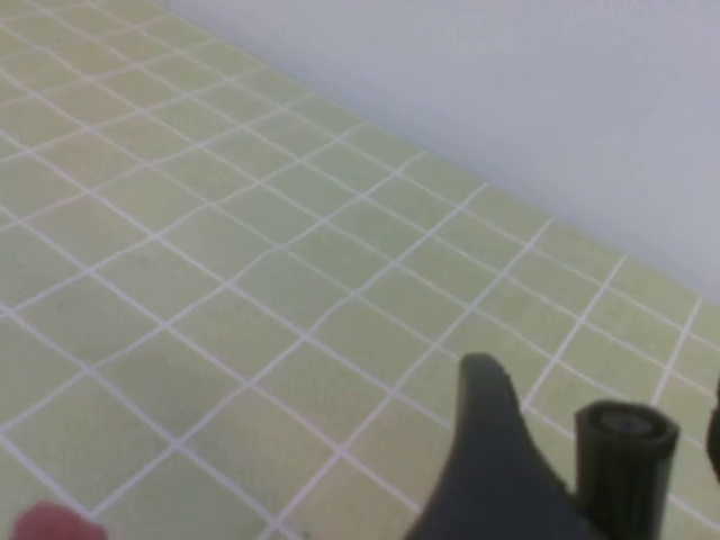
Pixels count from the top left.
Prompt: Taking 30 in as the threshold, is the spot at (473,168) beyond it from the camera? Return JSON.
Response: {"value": false}

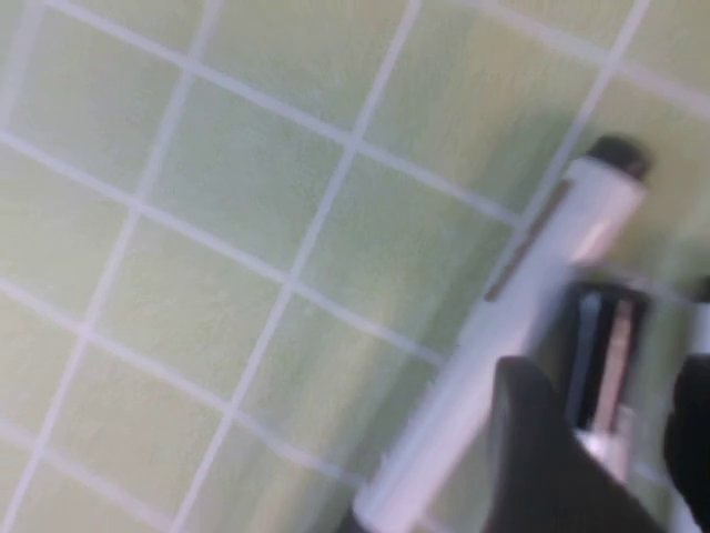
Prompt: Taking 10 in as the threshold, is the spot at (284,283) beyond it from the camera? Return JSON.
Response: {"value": false}

